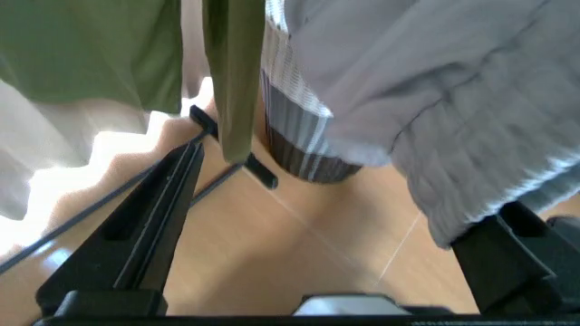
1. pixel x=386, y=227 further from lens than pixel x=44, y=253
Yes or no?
yes
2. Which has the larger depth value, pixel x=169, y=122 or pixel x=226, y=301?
pixel x=169, y=122
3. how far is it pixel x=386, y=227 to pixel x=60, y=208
34.6 in
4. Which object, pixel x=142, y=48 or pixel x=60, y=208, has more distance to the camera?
pixel x=60, y=208
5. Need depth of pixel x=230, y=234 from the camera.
30.8 in
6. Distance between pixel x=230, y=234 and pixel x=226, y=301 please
6.4 in
